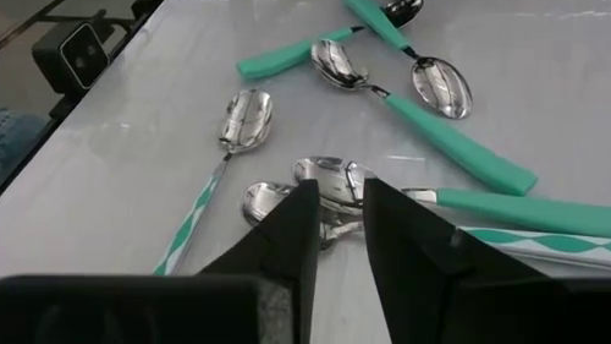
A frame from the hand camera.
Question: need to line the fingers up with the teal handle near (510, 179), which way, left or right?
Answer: right

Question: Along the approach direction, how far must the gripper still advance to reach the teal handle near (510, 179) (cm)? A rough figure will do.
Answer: Estimated 11 cm.

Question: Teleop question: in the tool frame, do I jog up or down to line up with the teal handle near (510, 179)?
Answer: Go down.

